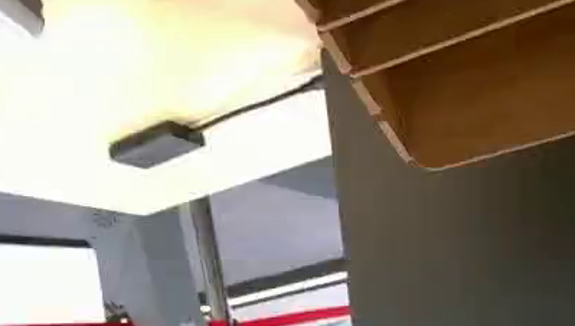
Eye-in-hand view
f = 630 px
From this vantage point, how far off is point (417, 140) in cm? 26.6
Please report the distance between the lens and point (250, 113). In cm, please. 53.7
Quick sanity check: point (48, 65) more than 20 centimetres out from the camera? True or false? true
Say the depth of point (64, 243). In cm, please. 382.7
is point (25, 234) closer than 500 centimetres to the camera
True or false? true
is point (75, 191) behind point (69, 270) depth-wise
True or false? false
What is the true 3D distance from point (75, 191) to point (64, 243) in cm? 341.5
